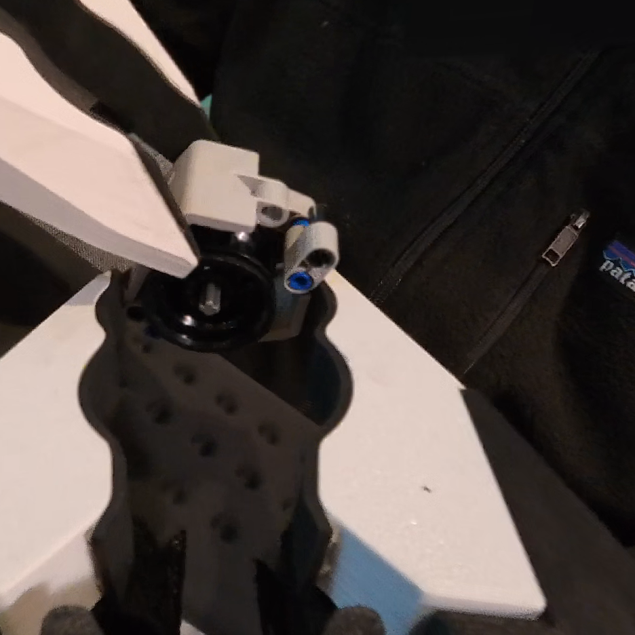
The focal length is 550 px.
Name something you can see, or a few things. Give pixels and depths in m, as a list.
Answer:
- small brick assembly (225,261): 0.115 m

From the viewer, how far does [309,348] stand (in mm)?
277

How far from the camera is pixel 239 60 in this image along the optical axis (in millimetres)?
301

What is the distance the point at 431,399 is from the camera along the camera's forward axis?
0.095 m

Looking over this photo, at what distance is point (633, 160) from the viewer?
24.7cm

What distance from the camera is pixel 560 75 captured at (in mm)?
254

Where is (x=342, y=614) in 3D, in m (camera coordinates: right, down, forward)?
(0.002, 0.032, 0.060)

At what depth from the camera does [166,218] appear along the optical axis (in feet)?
0.327

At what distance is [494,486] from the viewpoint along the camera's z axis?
8.0cm

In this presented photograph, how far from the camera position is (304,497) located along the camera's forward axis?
0.074 metres
